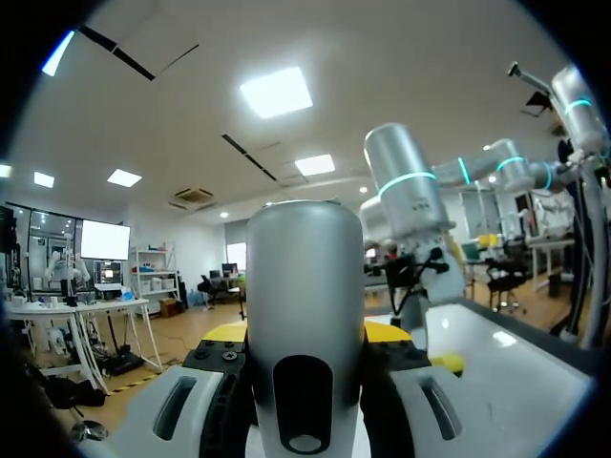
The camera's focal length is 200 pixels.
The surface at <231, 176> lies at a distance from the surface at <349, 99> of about 2.40 metres.
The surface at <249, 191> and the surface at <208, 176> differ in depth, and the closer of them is the surface at <208, 176>.
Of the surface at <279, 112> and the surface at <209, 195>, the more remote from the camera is the surface at <209, 195>.
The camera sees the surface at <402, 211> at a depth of 0.25 metres.
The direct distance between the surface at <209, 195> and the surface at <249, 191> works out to 0.90 metres.
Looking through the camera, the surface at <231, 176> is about 3.32 metres away.
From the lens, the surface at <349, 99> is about 1.86 metres away.
